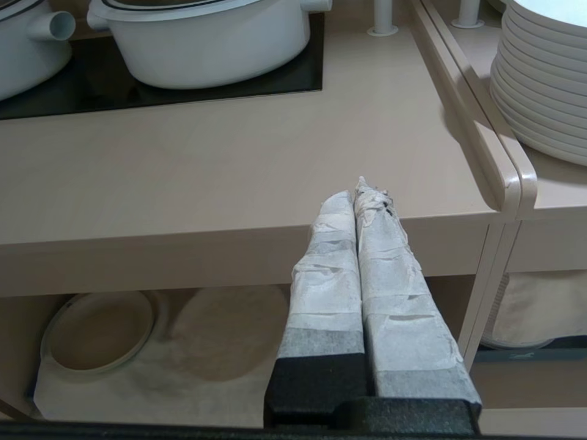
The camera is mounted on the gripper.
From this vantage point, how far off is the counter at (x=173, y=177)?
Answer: Roughly 44.7 cm
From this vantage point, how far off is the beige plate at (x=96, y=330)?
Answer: Roughly 81.3 cm
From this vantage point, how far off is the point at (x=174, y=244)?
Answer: Roughly 39.2 cm
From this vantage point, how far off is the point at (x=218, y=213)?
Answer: Roughly 39.0 cm
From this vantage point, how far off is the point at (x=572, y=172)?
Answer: Roughly 35.1 cm
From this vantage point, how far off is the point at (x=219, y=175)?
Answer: Roughly 43.5 cm
